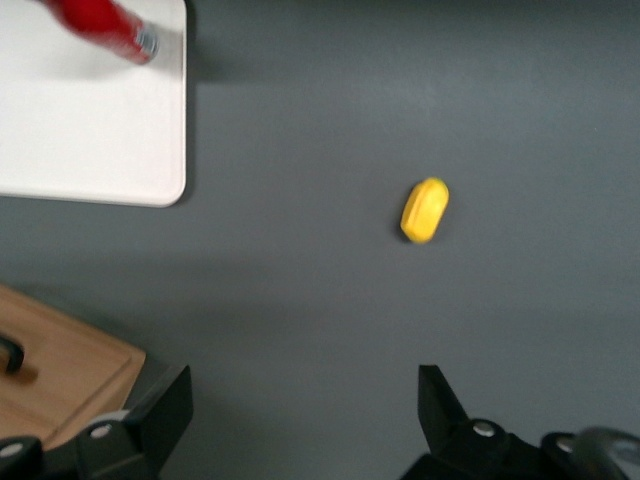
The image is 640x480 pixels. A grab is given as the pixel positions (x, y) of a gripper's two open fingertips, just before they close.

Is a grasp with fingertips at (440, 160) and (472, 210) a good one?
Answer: No

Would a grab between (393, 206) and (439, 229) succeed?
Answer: Yes

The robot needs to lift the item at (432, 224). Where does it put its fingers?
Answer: [[403, 186], [435, 235]]

